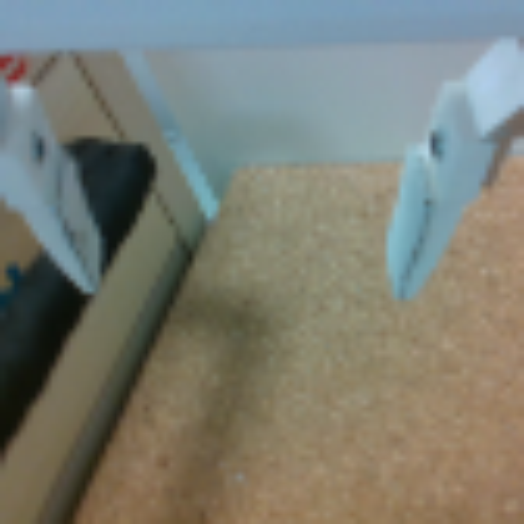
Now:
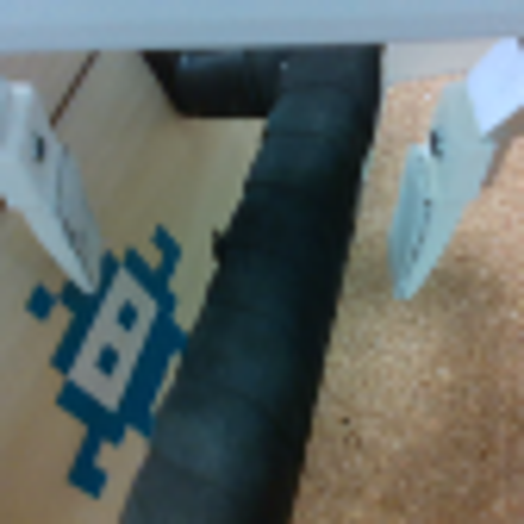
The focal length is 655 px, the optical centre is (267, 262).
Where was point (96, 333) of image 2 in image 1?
out of view
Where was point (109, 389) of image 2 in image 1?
out of view
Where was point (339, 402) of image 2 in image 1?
[146, 392]
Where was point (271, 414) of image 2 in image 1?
[13, 370]
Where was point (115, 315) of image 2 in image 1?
out of view
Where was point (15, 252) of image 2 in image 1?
out of view
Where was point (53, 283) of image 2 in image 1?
out of view
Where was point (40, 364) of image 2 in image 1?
out of view
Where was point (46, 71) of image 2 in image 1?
out of view
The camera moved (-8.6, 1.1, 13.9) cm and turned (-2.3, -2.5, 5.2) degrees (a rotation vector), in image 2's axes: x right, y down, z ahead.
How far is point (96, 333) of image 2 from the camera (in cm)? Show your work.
In image 1: out of view, so can't triangulate
Depth ≈ 20.0 cm
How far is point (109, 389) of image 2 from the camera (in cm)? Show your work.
In image 1: out of view, so can't triangulate
Depth ≈ 20.4 cm
